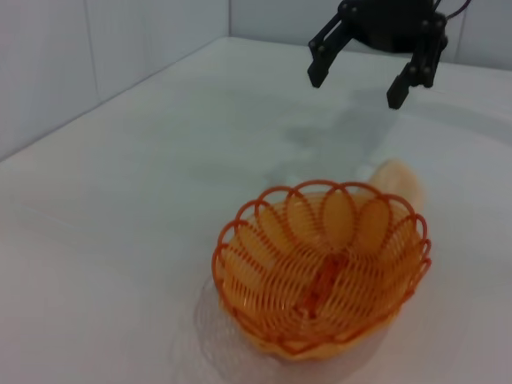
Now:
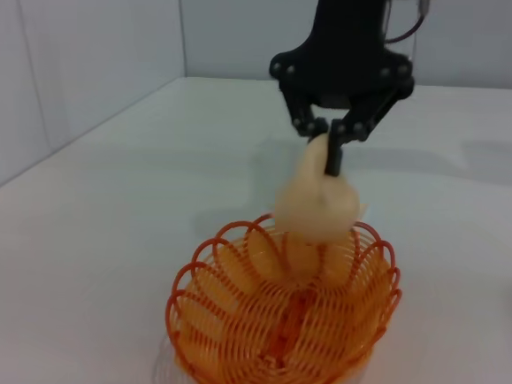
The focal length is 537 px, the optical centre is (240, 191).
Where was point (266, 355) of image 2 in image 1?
[300, 307]
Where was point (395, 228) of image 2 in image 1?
[428, 204]
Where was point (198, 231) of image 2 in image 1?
[238, 191]
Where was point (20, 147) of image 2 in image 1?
[73, 97]
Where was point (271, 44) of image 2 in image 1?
[317, 12]
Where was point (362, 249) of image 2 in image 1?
[395, 220]
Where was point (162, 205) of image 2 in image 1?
[205, 164]
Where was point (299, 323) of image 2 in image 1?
[331, 282]
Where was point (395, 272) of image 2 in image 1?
[426, 243]
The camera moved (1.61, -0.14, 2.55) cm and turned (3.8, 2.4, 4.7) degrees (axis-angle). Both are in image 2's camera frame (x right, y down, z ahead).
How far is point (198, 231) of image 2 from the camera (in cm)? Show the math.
Same point in image 1: (238, 191)
Lens distortion: small
Corrected for the turn = (238, 191) rotated by (-3.8, -2.4, -4.7) degrees = (217, 228)
Parallax in x = 217 - 198 = 19 px
Pixels from centre = 217 - 240 = -23 px
Depth = (focal length · move right - pixels from centre · move ahead) / parallax = (537 · 1.61 - (-23) · 2.55) / 19 = (864.57 - (-58.65)) / 19 = 923.22 / 19 = 48.6 cm
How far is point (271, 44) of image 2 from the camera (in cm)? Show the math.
Same point in image 1: (317, 12)
Lens distortion: small
Corrected for the turn = (317, 12) rotated by (-3.8, -2.4, -4.7) degrees = (280, 47)
Parallax in x = 280 - 271 = 9 px, too small to triangulate
Depth ≈ 88.5 cm
